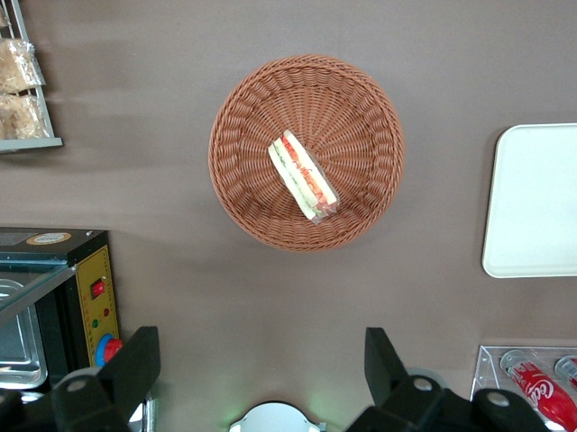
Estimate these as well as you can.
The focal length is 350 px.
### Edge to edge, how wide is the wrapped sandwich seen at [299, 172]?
It measures about 55 mm.

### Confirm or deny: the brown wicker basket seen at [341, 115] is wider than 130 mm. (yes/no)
Yes

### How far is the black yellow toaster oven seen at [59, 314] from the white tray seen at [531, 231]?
Straight line: 780 mm.

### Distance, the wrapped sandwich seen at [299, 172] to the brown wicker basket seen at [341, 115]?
I get 124 mm.

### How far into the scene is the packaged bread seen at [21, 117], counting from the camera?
It's roughly 534 mm from the lens.

